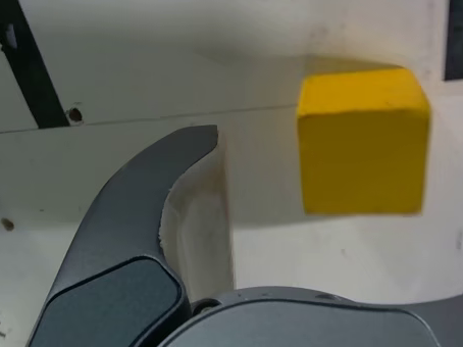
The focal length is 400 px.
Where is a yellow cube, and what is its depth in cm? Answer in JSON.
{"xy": [362, 120], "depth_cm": 11.6}
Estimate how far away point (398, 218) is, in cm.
18.1
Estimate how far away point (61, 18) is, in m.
0.17
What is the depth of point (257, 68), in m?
0.16
